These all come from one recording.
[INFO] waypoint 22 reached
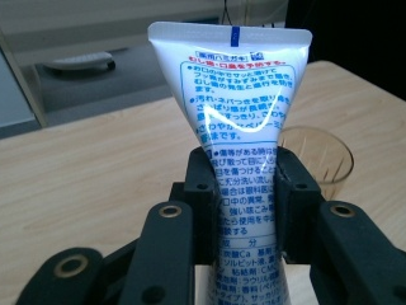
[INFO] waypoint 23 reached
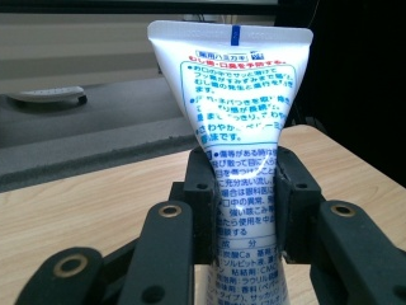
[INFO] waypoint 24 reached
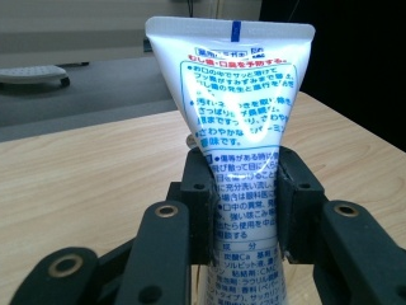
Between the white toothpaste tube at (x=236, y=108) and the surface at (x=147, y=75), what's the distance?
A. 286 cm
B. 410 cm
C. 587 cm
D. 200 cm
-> D. 200 cm
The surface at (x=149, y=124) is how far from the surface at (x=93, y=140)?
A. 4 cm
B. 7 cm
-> B. 7 cm
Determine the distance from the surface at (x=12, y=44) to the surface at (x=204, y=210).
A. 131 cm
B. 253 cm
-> A. 131 cm
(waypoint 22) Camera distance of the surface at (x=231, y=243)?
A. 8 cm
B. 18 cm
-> A. 8 cm
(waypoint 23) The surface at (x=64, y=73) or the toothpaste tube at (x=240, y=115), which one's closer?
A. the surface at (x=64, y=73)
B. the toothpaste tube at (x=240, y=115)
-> B. the toothpaste tube at (x=240, y=115)
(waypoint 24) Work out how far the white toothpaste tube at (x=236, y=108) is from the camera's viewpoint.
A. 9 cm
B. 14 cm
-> A. 9 cm
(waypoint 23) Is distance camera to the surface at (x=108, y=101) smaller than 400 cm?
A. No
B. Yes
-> B. Yes
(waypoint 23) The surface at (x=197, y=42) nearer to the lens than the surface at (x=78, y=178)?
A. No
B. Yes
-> B. Yes
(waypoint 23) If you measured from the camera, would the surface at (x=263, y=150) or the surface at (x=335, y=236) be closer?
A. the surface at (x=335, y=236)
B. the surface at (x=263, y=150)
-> A. the surface at (x=335, y=236)
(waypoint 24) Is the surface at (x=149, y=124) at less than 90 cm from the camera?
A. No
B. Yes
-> B. Yes
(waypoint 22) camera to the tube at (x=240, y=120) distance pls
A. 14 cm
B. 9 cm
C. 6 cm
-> B. 9 cm
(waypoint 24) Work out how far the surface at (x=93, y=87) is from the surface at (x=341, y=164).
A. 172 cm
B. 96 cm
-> A. 172 cm
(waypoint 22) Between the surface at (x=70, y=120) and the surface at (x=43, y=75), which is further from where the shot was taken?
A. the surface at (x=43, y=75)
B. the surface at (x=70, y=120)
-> A. the surface at (x=43, y=75)
